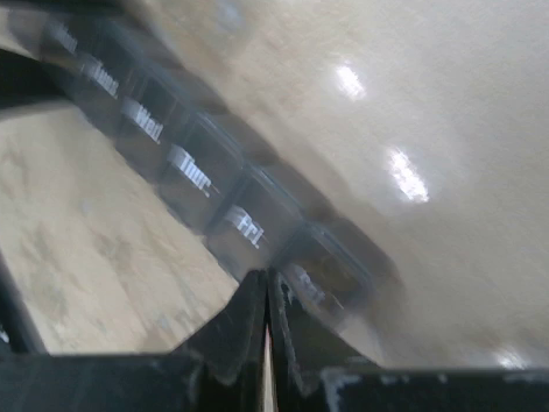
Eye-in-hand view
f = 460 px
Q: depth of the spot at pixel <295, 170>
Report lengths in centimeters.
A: Approximately 16.6 centimeters.
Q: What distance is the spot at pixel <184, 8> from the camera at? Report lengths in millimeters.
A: It's roughly 181 millimeters from the lens.
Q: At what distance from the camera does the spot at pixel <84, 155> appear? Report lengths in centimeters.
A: 23.5 centimeters or so.
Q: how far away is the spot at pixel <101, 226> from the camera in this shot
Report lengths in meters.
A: The spot at pixel <101, 226> sits about 0.238 meters away.
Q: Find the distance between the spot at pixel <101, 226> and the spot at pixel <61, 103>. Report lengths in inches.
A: Roughly 2.7 inches in a straight line.
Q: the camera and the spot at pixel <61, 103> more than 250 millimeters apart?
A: No
